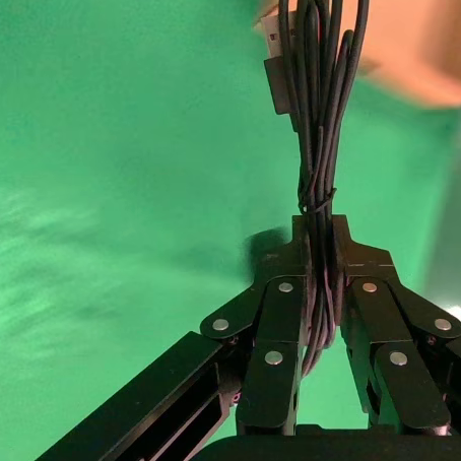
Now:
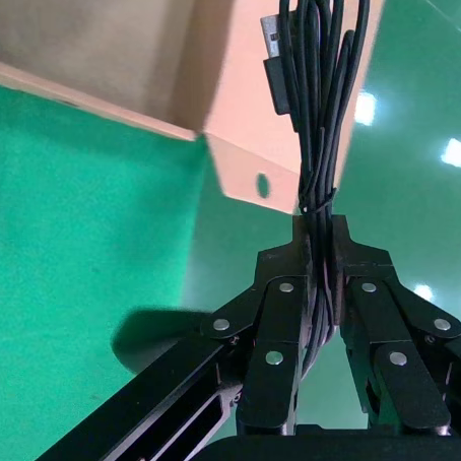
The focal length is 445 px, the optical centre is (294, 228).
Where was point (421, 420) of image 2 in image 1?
on the gripper
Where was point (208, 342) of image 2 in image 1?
on the gripper
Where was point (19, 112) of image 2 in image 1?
hidden
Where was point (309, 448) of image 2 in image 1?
on the gripper
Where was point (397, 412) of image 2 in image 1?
on the gripper
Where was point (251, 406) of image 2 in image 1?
on the gripper
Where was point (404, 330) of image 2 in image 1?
on the gripper
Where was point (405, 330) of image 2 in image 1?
on the gripper
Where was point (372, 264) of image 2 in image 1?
on the gripper
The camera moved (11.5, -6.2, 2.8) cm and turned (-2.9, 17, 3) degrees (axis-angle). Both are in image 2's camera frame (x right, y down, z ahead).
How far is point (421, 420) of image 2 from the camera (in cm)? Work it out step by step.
Same point in image 1: it moves with the camera, so can't triangulate
Depth by eye ≈ 7.3 cm
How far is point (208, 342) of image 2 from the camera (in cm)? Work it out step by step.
Same point in image 1: it moves with the camera, so can't triangulate
Depth by eye ≈ 9.6 cm
